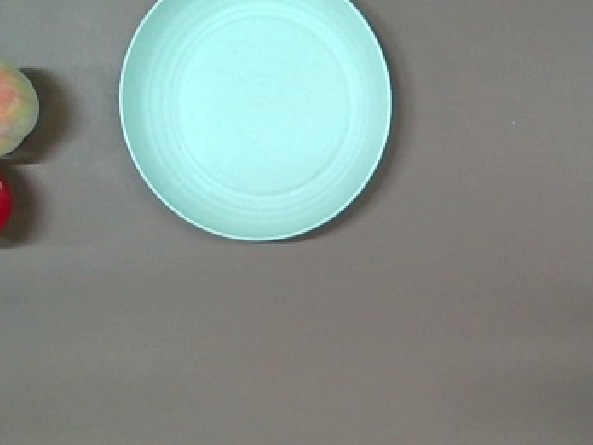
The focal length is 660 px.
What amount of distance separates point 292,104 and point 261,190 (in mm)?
77

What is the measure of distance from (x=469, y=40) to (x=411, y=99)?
69 millimetres

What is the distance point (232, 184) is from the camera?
0.582m

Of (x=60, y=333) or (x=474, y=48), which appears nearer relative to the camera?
(x=474, y=48)

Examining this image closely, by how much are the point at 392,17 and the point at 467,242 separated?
0.654 feet

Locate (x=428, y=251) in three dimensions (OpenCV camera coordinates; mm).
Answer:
(114, 25, 558)

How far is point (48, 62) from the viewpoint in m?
0.614

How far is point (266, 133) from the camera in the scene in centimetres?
57.6

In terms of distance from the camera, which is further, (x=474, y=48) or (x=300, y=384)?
(x=300, y=384)

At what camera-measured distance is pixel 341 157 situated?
560 millimetres

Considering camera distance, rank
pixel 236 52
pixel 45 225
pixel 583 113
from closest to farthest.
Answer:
pixel 583 113 → pixel 236 52 → pixel 45 225

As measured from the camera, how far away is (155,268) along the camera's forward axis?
609mm

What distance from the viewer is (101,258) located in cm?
61.8

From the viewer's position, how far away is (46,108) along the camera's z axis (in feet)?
2.027

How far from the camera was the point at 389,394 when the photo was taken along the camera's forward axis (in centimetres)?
57.4

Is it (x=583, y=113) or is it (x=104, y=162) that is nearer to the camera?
(x=583, y=113)

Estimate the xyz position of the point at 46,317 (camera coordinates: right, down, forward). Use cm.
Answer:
(-22.4, 8.7, 63.3)

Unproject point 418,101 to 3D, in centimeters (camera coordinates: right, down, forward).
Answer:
(10.3, -10.2, 55.1)

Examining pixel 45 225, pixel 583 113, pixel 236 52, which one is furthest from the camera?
pixel 45 225

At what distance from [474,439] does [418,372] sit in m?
0.078

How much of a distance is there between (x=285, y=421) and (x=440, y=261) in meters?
0.201

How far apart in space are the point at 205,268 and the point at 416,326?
19.3 centimetres

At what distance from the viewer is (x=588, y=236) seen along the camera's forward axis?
52.9 cm
